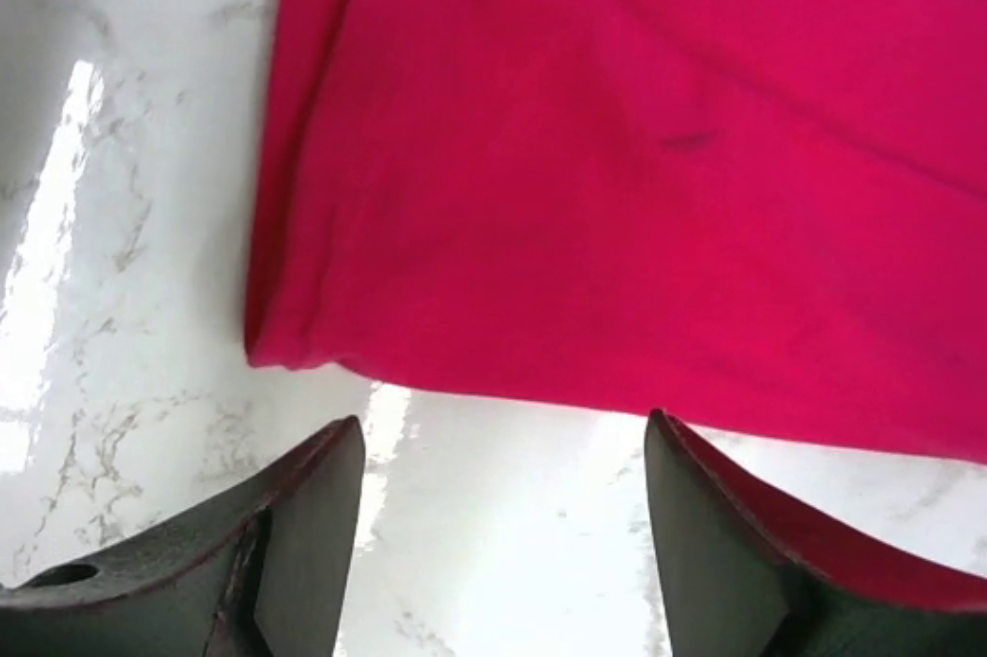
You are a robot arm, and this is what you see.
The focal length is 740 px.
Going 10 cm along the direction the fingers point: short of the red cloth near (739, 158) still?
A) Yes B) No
A
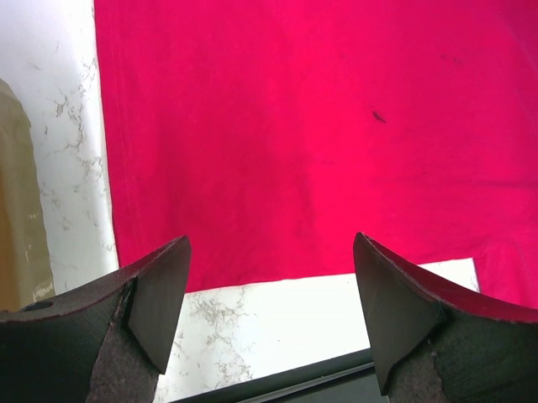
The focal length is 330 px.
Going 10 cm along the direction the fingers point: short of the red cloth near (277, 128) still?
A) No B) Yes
B
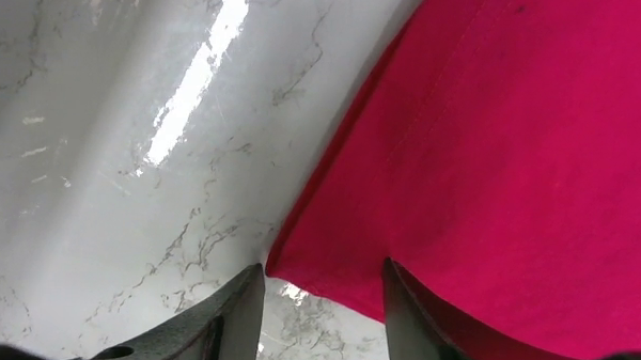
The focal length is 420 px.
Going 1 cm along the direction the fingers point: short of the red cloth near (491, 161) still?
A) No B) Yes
B
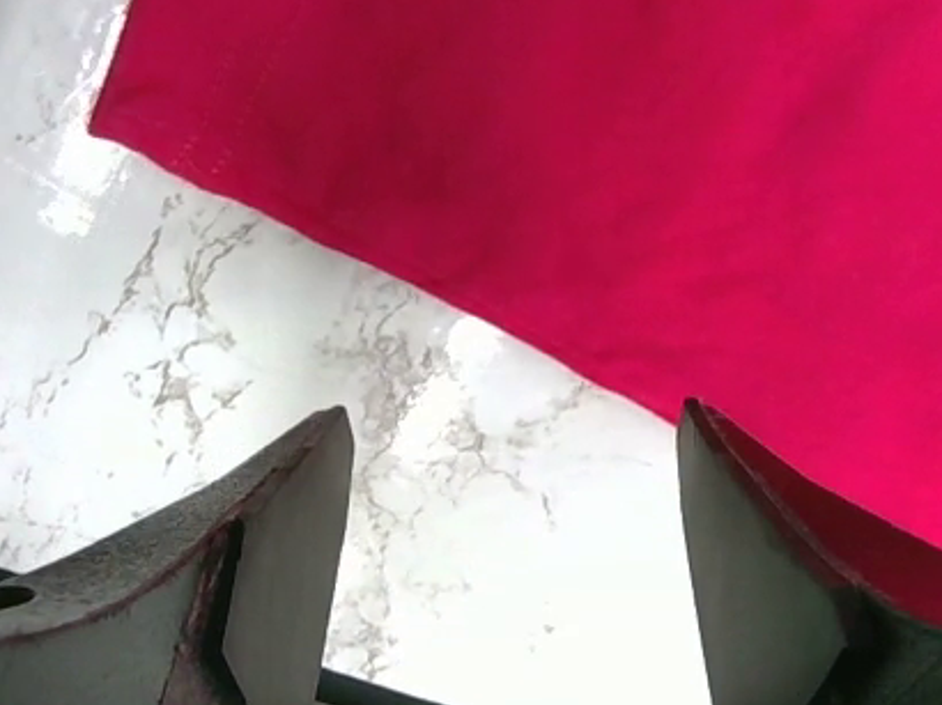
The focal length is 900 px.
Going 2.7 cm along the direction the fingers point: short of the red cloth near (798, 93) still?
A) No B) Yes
B
